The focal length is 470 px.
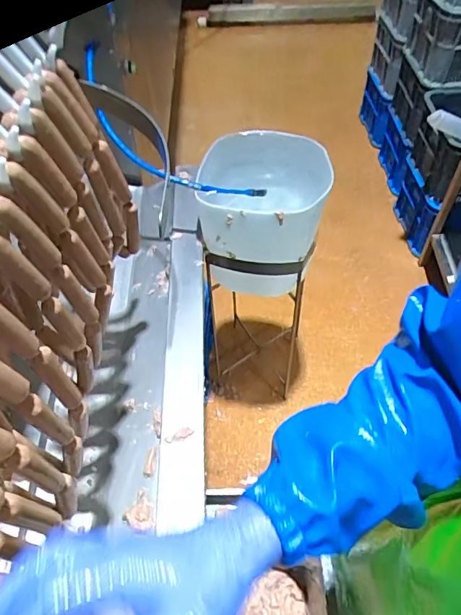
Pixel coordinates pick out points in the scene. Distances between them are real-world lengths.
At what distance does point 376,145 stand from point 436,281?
85.2cm

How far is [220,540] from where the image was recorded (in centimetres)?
30.1

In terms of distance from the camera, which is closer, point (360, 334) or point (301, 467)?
point (301, 467)

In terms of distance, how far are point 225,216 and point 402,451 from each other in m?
0.707

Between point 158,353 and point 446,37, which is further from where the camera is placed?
point 446,37

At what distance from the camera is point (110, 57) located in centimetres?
98.8

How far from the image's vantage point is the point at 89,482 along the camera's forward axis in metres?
0.792

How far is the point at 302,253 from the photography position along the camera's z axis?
3.360 feet

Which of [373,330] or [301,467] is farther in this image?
[373,330]

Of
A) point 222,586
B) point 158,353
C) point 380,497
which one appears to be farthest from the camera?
point 158,353

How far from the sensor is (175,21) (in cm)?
242.1

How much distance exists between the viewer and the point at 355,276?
1.728 meters

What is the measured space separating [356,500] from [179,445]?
49.0cm

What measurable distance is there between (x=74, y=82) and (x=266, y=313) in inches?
44.99

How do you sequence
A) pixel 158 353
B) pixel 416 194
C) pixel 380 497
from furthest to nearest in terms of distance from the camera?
pixel 416 194, pixel 158 353, pixel 380 497

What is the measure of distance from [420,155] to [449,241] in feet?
1.165

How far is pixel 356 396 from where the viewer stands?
1.173 ft

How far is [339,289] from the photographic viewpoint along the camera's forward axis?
1.864 metres

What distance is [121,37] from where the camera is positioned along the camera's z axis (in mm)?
1021

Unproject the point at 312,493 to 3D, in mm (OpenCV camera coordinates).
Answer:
(53, 121, 308)

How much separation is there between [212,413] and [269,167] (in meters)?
0.786

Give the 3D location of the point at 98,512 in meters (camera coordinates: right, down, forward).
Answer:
(-0.208, 0.324, 0.748)

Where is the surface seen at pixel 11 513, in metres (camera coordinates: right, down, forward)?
(-0.177, 0.166, 0.382)
